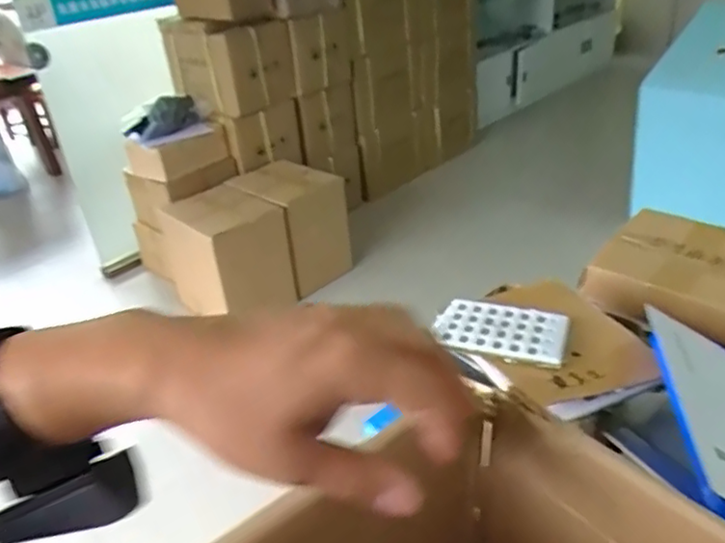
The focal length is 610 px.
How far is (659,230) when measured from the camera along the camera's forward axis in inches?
39.33

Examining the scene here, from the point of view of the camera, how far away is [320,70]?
8.042ft

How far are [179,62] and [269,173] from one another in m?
0.508

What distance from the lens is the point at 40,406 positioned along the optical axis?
0.843ft

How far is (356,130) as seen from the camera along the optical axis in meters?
2.824

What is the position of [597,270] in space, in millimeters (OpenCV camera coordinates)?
(356, -2, 931)

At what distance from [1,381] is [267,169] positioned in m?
2.122

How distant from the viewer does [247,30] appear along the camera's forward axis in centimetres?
215.9

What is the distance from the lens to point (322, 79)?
246.4 cm

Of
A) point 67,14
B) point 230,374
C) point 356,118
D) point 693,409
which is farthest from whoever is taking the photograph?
point 356,118

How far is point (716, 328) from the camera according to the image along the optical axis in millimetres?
844

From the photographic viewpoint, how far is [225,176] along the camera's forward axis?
2.408 metres

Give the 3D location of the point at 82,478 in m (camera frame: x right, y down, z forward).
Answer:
(-0.126, 0.093, 0.275)

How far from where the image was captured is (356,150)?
2.899 m

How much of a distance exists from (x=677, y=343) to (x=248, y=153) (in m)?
1.944

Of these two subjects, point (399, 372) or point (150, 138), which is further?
point (150, 138)

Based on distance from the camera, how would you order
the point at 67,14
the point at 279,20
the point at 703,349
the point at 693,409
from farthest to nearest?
the point at 279,20 > the point at 67,14 > the point at 703,349 > the point at 693,409

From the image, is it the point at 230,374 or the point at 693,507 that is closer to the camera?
the point at 230,374

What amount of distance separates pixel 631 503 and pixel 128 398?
0.832ft

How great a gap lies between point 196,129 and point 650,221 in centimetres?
167.6

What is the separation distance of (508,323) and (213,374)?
555 millimetres

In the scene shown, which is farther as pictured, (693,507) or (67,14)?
(67,14)

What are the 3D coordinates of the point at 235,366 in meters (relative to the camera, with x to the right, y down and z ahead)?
(-0.052, 0.039, 0.251)
